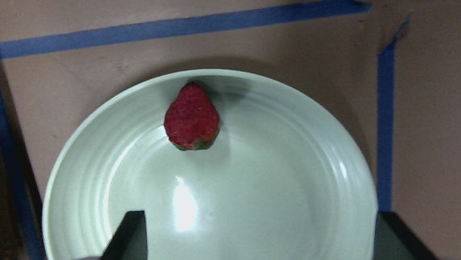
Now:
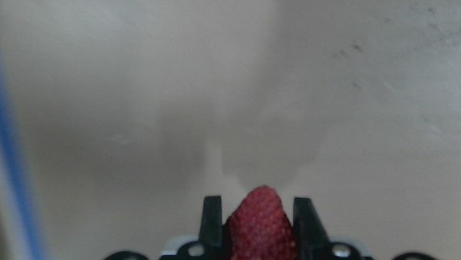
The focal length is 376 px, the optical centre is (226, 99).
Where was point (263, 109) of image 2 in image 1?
out of view
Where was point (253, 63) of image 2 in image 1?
out of view
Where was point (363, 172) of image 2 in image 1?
out of view
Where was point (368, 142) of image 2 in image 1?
out of view
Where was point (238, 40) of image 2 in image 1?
out of view
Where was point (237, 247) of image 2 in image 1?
moved
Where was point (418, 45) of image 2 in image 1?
out of view
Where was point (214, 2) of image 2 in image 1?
out of view
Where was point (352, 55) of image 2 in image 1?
out of view
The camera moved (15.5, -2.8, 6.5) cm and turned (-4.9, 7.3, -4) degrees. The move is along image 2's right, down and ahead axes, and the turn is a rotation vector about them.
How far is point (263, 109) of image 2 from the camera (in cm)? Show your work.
Same point in image 1: out of view, so can't triangulate
Depth ≈ 18.4 cm
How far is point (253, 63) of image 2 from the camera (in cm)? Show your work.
Same point in image 1: out of view, so can't triangulate
Depth ≈ 17.5 cm
